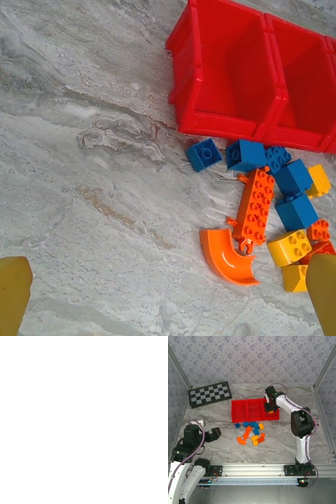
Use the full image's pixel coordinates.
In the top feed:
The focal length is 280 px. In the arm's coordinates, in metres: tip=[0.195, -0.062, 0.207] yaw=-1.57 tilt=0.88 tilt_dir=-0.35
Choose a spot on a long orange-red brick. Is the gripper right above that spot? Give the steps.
Long orange-red brick: pixel (255, 205)
Spot straight below the gripper: (87, 272)
Error right in the picture: about 0.195 m
Error up in the picture: about 0.080 m
Picture right, in the arm's axes = (cos(yaw), sin(yaw)) = (cos(-1.57), sin(-1.57)) = (0.001, -1.000)
Picture up, in the arm's axes = (-sin(yaw), cos(yaw)) = (1.000, 0.001)
Move = error right * picture right + error up * picture up = 0.195 * (0.001, -1.000) + 0.080 * (1.000, 0.001) = (0.080, -0.195) m
New position = tip + move = (0.195, -0.062) + (0.080, -0.195) = (0.275, -0.257) m
Length of the move = sqrt(0.080^2 + (-0.195)^2) = 0.211 m
Lined up (within 0.02 m)? 0.211 >= 0.02, so no
